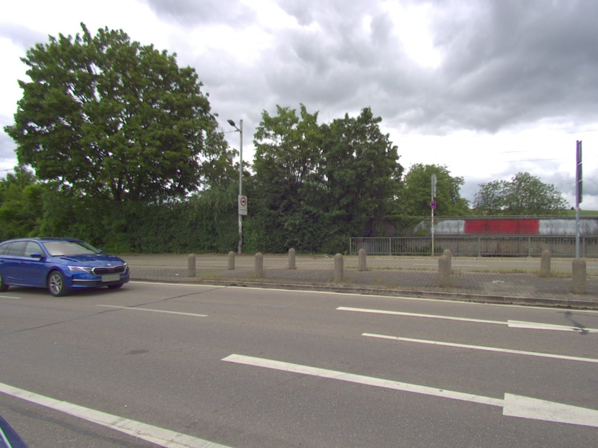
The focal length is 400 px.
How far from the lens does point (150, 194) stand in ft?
96.6

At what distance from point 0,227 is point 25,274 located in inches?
1140

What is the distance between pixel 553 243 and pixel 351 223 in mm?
13412

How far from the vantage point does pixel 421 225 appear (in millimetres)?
28937

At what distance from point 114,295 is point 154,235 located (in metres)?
20.2

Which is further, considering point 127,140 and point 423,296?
point 127,140

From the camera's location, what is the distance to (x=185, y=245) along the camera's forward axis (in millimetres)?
27377

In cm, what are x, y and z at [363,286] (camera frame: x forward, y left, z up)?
(967, -158, -149)

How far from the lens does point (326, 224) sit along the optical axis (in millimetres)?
23740

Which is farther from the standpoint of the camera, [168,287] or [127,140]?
[127,140]

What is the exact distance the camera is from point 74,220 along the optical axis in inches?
1302

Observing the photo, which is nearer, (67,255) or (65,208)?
(67,255)

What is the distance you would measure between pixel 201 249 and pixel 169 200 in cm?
442

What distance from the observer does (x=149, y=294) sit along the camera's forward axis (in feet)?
32.7

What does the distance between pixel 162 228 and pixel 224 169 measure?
6206mm

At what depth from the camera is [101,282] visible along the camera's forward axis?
35.3 ft

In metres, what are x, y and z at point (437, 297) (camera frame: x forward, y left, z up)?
(8.54, -3.01, -1.56)

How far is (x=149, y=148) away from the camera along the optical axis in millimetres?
25382

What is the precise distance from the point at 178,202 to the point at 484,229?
21.4 meters

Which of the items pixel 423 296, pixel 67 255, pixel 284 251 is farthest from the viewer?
pixel 284 251

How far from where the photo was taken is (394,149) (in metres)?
28.3

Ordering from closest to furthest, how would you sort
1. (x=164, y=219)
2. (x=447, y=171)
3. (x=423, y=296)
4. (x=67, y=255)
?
(x=423, y=296), (x=67, y=255), (x=164, y=219), (x=447, y=171)

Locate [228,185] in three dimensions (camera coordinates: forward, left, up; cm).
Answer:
(2889, 504, 267)
